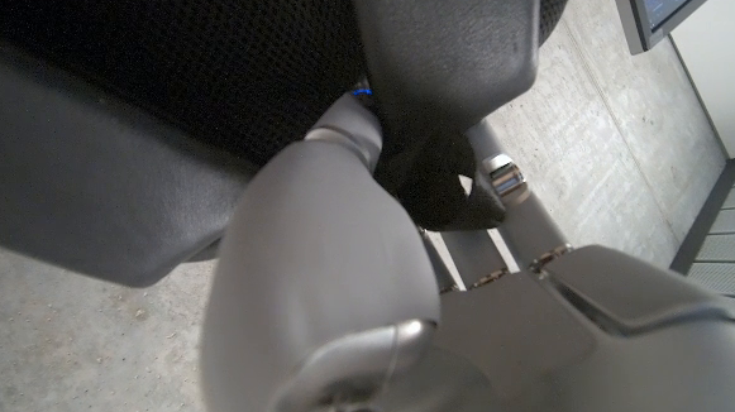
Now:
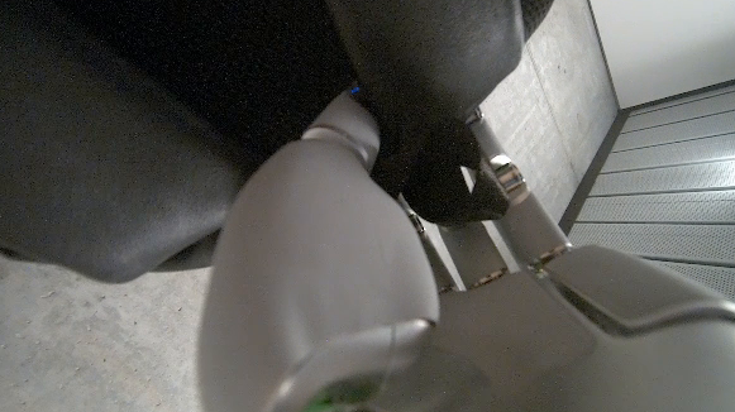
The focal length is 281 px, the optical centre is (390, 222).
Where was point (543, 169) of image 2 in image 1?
[631, 229]
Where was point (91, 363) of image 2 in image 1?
[192, 400]
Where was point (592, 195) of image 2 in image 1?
[700, 259]
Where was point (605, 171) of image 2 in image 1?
[715, 231]
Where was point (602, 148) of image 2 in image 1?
[709, 204]
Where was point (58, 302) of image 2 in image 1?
[177, 343]
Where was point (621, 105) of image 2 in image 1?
[731, 154]
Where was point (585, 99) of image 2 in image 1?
[680, 150]
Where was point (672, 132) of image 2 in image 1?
out of view
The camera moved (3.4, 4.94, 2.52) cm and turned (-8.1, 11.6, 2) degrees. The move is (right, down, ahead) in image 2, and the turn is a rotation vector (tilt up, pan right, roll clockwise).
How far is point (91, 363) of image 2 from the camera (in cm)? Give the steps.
Same point in image 1: (192, 400)
Lens distortion: small, but non-square pixels can throw off triangulation
Estimated depth ≈ 59.5 cm
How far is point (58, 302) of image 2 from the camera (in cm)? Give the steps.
Same point in image 1: (177, 343)
Lens distortion: small, but non-square pixels can throw off triangulation
Estimated depth ≈ 56.7 cm
